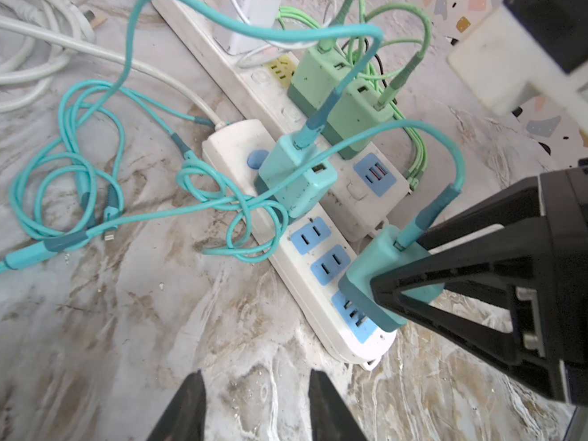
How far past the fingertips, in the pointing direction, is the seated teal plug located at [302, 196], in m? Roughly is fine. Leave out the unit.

0.11

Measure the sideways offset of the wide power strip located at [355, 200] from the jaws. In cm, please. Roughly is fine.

right 8

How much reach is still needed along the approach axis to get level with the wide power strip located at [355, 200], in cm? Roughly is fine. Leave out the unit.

16

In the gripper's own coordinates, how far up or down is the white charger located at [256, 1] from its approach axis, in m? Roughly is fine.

up 0.12

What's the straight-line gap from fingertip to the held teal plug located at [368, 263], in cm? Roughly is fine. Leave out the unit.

10

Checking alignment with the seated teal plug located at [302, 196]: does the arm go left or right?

right

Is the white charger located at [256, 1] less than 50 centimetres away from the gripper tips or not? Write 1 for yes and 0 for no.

1

